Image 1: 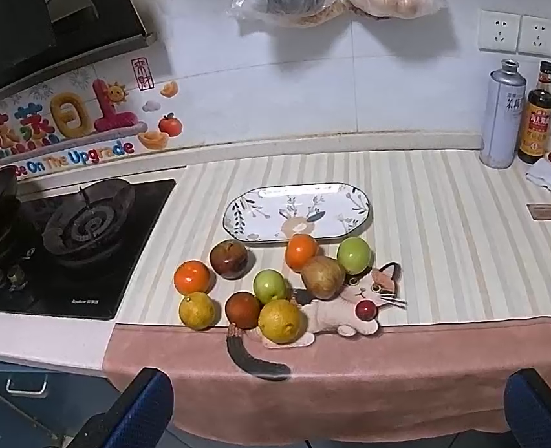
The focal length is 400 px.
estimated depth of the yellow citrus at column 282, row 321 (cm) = 54.4
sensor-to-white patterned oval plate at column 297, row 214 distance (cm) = 77.3
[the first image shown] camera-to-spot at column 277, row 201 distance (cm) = 80.8
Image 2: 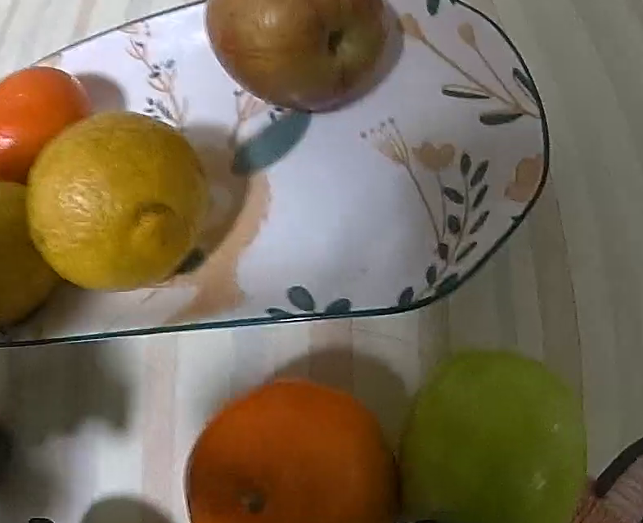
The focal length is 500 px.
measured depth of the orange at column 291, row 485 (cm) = 11.4
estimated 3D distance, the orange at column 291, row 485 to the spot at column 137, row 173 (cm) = 9.7
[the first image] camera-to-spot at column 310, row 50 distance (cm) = 77.1
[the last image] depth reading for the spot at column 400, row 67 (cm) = 20.0
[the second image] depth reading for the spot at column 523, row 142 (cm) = 16.2
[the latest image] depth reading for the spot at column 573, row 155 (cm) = 18.5
